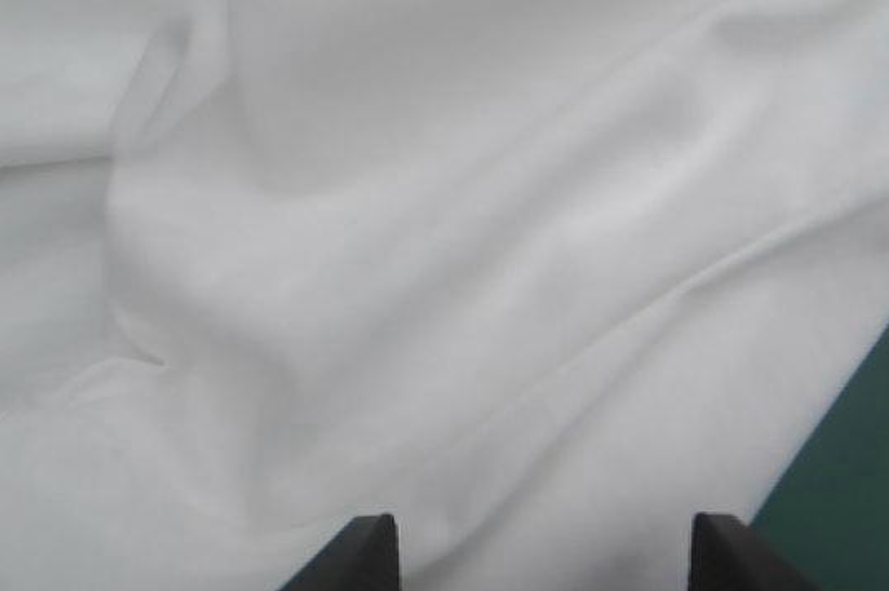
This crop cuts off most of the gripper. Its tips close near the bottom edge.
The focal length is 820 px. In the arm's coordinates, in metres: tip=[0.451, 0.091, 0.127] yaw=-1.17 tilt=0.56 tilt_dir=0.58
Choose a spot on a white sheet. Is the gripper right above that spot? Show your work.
White sheet: pixel (517, 276)
Spot straight below the gripper: (554, 561)
Offset right in the picture ≈ -0.009 m
Offset up in the picture ≈ 0.058 m
Picture right, in the arm's axes = (cos(yaw), sin(yaw)) = (cos(-1.17), sin(-1.17)) = (0.390, -0.921)
Picture up, in the arm's axes = (-sin(yaw), cos(yaw)) = (0.921, 0.390)
Move = offset right × picture right + offset up × picture up = -0.009 × (0.390, -0.921) + 0.058 × (0.921, 0.390) = (0.050, 0.031) m
Target = tip + move = (0.451, 0.091) + (0.050, 0.031) = (0.501, 0.122) m
Length of the move = √(0.050² + 0.031²) = 0.059 m
Lined up (within 0.02 m)? 0.059 ≥ 0.02, so no
